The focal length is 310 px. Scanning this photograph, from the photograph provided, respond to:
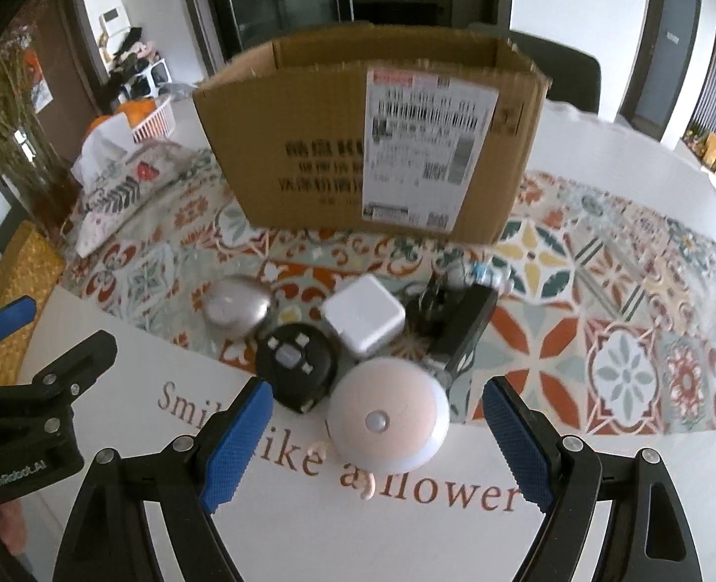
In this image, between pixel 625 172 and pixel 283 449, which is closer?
pixel 283 449

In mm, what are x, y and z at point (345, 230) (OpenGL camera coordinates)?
(-12, 54, -272)

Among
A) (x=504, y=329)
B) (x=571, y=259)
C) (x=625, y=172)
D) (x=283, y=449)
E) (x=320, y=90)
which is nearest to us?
(x=320, y=90)

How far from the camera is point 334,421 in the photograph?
6.49 inches

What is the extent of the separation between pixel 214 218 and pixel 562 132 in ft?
1.69

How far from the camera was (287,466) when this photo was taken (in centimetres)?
17.6

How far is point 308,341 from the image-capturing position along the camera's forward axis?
0.635 ft

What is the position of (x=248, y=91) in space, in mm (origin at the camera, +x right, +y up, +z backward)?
(-73, 130, -160)

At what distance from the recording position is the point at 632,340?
0.18m

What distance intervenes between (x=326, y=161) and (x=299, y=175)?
2.8 centimetres

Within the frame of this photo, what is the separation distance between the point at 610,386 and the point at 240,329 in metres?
0.29

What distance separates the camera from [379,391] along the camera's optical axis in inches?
6.48

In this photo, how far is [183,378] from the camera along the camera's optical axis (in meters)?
0.22

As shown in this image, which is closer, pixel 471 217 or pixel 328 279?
pixel 471 217

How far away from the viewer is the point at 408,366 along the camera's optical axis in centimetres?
17.5

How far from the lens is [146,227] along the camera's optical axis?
331 millimetres

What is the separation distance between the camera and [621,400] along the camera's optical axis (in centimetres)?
16.1

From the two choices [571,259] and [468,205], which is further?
[571,259]

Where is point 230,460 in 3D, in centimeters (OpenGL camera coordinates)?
(-3.8, -4.9, -7.5)

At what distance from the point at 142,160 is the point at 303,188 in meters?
0.30

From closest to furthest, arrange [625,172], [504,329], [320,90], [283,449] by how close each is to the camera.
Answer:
[320,90], [283,449], [504,329], [625,172]

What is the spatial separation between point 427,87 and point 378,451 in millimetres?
203

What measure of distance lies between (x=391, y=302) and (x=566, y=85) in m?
0.76
